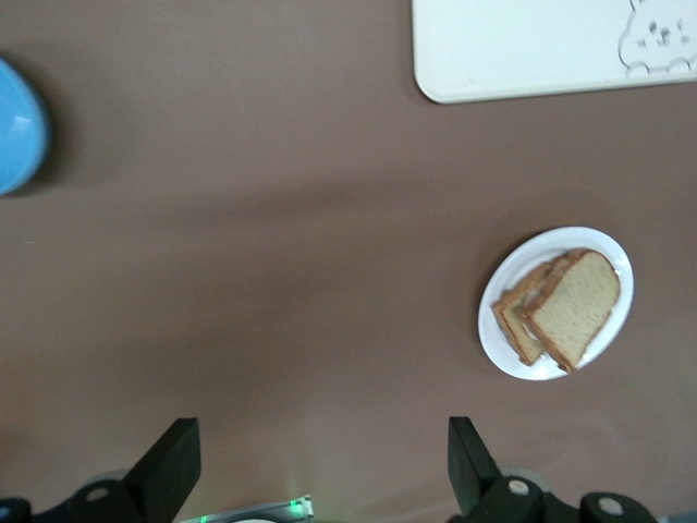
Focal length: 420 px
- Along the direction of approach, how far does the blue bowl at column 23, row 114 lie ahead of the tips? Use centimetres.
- 24.2 cm
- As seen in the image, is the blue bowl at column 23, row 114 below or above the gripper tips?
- above
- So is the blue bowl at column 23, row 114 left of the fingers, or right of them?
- left
